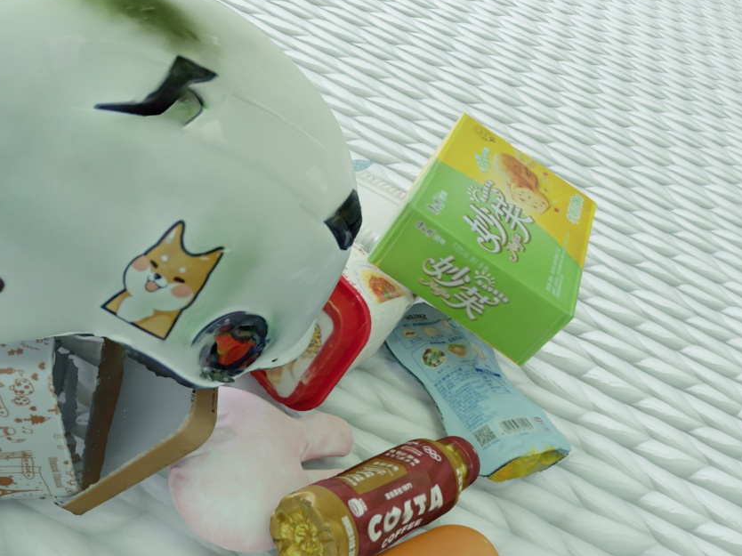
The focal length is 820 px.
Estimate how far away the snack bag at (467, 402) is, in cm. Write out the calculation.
Endpoints: (406, 312), (537, 472)
Physical size ≈ 18.0 cm
Apparent size = sqrt((537 - 406)^2 + (472 - 312)^2) = 207 px
Distance = focal length * physical size / apparent size = 820 * 18.0 / 207 = 71.3 cm
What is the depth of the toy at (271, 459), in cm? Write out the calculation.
Endpoints: (315, 412), (226, 549)
Physical size ≈ 11.3 cm
Apparent size = sqrt((315 - 226)^2 + (549 - 412)^2) = 163 px
Distance = focal length * physical size / apparent size = 820 * 11.3 / 163 = 56.8 cm
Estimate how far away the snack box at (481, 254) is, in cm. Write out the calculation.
Endpoints: (402, 199), (574, 316)
Physical size ≈ 18.1 cm
Apparent size = sqrt((574 - 402)^2 + (316 - 199)^2) = 208 px
Distance = focal length * physical size / apparent size = 820 * 18.1 / 208 = 71.4 cm
